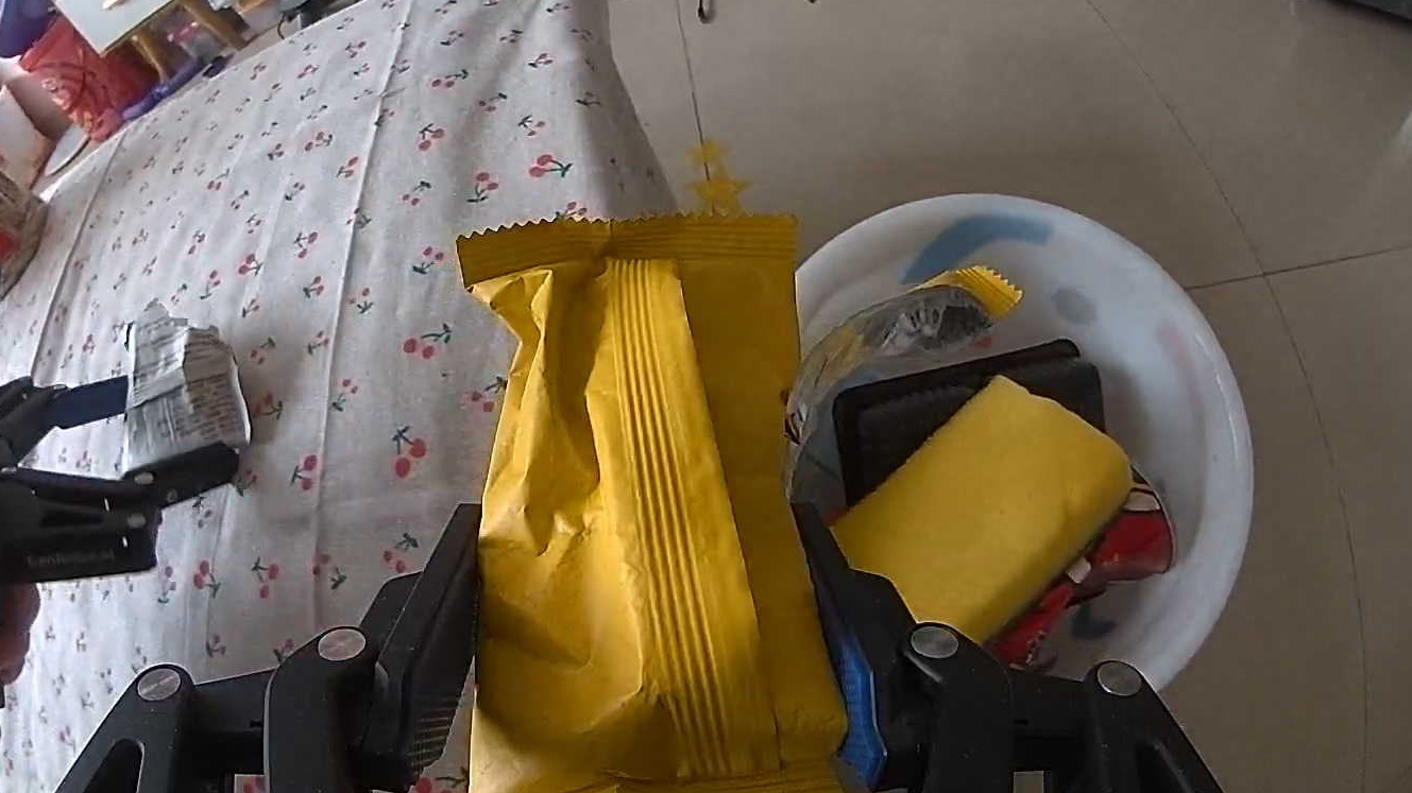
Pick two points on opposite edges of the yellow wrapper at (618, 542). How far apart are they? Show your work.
Actual span ~ 5.0 cm
Edges: (480, 548), (797, 535)
Apparent span = sqrt((797 - 480)**2 + (548 - 535)**2) = 317 px
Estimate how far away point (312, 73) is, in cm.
34.5
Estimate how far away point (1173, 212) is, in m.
0.510
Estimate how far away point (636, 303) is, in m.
0.116
